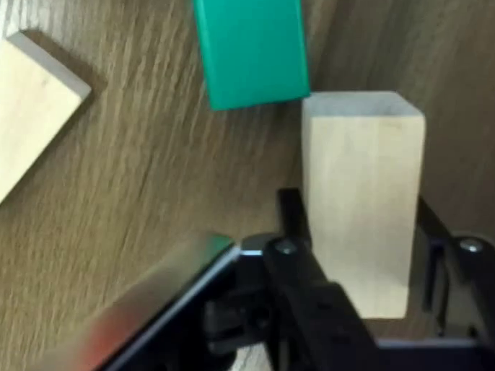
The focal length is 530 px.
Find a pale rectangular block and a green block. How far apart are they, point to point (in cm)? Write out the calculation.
Pale rectangular block: at (364, 192), depth ≈ 14.9 cm
Green block: at (245, 5), depth ≈ 14.8 cm
Offset across the image ≈ 6.2 cm
Depth offset = 14.9 − 14.8 = 0.1 cm
Total distance = √(offset across the image² + depth offset²) = √(6.2² + 0.1²) = 6.2 cm
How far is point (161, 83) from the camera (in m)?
0.179
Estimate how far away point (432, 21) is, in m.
0.178
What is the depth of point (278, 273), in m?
0.115
